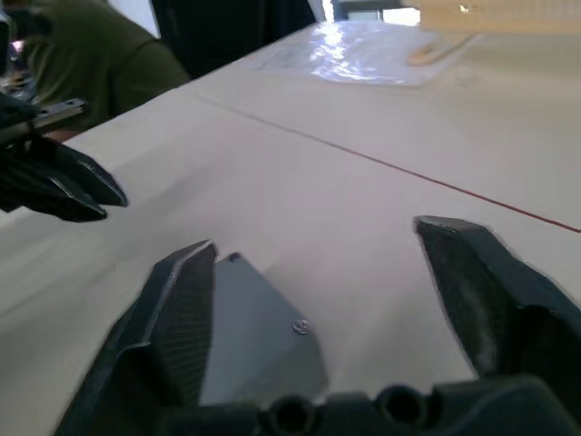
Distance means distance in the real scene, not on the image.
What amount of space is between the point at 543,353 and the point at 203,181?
326 mm

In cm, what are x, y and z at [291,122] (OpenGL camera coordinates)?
(0.3, 11.1, -42.2)

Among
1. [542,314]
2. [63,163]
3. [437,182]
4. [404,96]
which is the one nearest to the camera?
[542,314]

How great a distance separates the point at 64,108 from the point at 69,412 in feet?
0.755

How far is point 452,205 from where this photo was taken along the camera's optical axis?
26.2 centimetres

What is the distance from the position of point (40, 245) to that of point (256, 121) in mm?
267

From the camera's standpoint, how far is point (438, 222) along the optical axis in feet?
0.295

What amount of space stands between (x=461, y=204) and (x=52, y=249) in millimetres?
347

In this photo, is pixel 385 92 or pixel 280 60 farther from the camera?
pixel 280 60

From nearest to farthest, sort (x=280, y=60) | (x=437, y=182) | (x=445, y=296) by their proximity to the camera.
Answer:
(x=445, y=296)
(x=437, y=182)
(x=280, y=60)

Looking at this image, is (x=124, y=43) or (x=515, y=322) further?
(x=124, y=43)

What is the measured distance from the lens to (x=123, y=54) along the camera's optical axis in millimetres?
851

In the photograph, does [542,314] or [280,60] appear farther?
[280,60]

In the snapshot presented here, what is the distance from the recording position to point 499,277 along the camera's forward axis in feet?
0.214

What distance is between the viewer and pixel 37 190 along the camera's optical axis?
191 mm

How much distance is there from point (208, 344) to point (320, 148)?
29.8cm

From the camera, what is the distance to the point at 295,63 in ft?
1.940

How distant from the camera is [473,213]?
0.252 m

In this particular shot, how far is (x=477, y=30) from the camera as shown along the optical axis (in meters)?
0.467

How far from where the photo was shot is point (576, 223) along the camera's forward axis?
229mm

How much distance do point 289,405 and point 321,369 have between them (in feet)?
0.409

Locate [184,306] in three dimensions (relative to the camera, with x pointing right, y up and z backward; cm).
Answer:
(-2.2, -1.9, -7.5)

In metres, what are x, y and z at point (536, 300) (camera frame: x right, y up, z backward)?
(0.043, -0.015, -0.061)
